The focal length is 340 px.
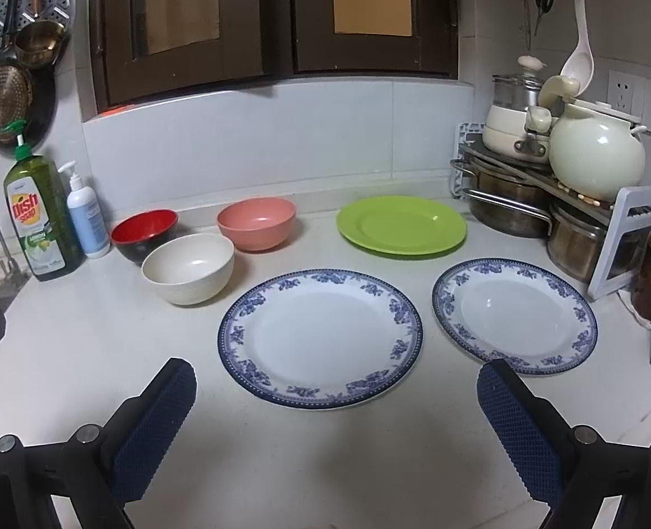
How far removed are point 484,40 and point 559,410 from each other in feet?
2.066

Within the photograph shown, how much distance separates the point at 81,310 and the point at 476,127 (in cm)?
73.0

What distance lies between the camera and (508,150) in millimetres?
469

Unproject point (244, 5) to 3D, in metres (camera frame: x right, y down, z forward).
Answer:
(-0.123, -0.381, 0.392)

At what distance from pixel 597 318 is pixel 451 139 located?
0.431m

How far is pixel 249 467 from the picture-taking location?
0.739 feet

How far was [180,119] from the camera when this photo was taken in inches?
19.47

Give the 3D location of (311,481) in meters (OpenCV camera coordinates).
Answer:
(-0.012, 0.158, 0.214)

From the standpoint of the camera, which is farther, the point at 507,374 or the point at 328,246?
the point at 328,246

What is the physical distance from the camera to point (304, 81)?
517mm

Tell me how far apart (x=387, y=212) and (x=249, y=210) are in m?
0.235

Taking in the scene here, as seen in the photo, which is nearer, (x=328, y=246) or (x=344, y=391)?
(x=344, y=391)

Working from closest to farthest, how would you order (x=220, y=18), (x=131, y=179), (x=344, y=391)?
(x=344, y=391)
(x=220, y=18)
(x=131, y=179)

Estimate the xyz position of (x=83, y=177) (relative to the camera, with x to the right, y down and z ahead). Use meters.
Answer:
(-0.440, -0.154, 0.497)

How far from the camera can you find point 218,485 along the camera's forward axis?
0.688 ft

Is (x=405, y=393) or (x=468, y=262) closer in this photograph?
(x=405, y=393)

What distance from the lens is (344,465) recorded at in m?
0.225

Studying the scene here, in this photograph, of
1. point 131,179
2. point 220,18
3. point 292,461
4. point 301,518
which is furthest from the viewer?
point 131,179

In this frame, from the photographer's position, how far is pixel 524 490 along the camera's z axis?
183 mm

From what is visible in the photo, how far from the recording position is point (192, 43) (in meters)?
0.434

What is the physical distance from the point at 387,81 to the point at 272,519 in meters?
0.618

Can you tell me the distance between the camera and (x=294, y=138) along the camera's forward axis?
555 mm

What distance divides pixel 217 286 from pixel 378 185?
1.195ft
